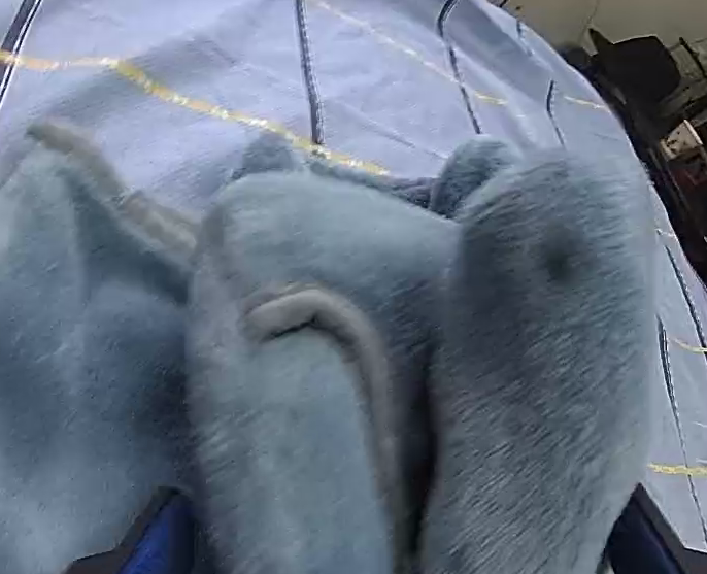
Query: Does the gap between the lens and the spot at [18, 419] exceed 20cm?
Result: no
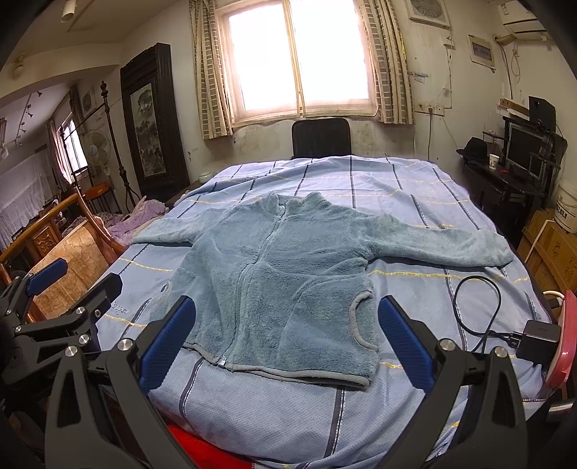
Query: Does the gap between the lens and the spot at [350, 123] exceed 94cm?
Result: yes
